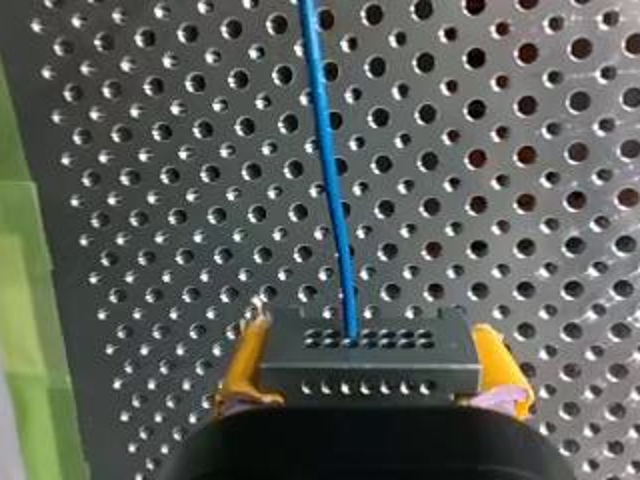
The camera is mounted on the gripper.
distance from camera to the perforated table at (x=585, y=199)? Measure in meters.

0.248 m

Depth check: is the connector at (x=371, y=347) in front of the spot at (x=447, y=233) from the camera's point of view? Answer yes or no.

yes

Tell me the distance from the viewpoint to the spot at (x=257, y=243). Measure in meters.

0.287 m

What's the camera's distance to the spot at (x=527, y=265)? Measure in meters.

0.260 m

